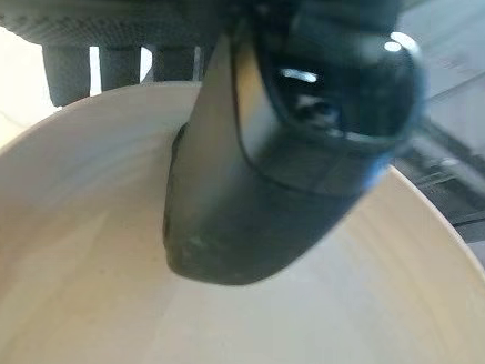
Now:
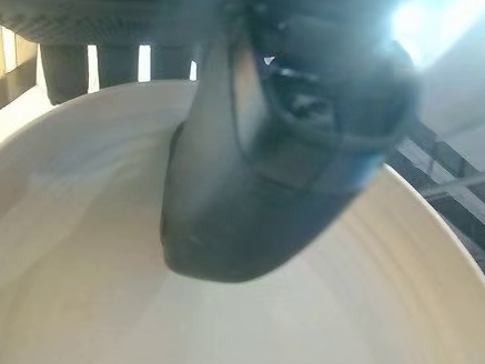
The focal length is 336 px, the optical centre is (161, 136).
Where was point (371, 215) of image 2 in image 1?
[381, 293]
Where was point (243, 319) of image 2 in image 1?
out of view
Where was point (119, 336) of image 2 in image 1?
out of view
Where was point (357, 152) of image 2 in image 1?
on the gripper
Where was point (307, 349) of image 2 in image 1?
out of view
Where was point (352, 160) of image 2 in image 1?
on the gripper
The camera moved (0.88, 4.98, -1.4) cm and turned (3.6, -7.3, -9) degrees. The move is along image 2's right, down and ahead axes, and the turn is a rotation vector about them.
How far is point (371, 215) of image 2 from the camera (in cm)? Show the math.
In image 1: (381, 293)
Lens distortion: small
Without the rotation = (381, 293) rotated by (-3.6, 7.3, 9) degrees = (424, 378)
Shift in y = 378 - 215 = 163 px
Pixels from centre = 378 - 136 = 242 px
Depth = (focal length * move down - pixels from centre * move ahead) / shift = (336 * 4.98 - 242 * (-1.4)) / 163 = (1673.28 - (-338.8)) / 163 = 2012.08 / 163 = 12.3 cm
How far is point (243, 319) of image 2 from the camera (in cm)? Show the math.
In image 1: out of view, so can't triangulate
Depth by eye ~ 11.0 cm
